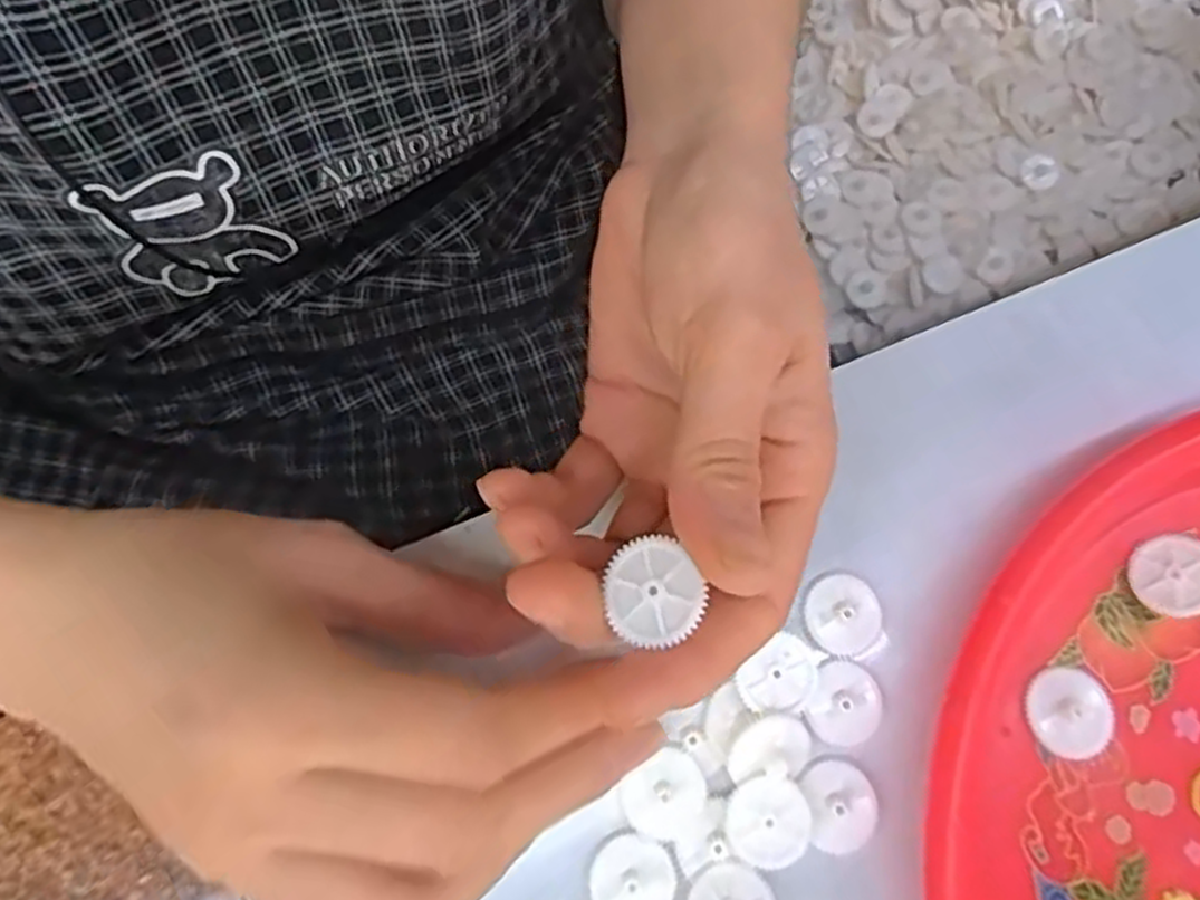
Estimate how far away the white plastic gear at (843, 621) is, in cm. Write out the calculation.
Endpoints: (843, 572), (843, 657)
Physical size ≈ 2.3 cm
Size in pixels = 657 - 572 = 85 px
Focal length ≈ 870 px
Distance = focal length × physical size / size in pixels = 870 × 2.3 / 85 = 23.5 cm
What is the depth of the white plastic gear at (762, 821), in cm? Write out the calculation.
Endpoints: (767, 774), (767, 870)
Physical size ≈ 2.4 cm
Size in pixels = 870 - 774 = 96 px
Distance = focal length × physical size / size in pixels = 870 × 2.4 / 96 = 21.8 cm
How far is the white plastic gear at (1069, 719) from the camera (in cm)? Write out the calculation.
Endpoints: (1069, 667), (1069, 760)
Physical size ≈ 2.4 cm
Size in pixels = 760 - 667 = 93 px
Distance = focal length × physical size / size in pixels = 870 × 2.4 / 93 = 22.5 cm
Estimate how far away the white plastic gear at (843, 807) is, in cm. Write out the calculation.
Endpoints: (839, 758), (839, 856)
Physical size ≈ 2.5 cm
Size in pixels = 856 - 758 = 98 px
Distance = focal length × physical size / size in pixels = 870 × 2.5 / 98 = 22.2 cm
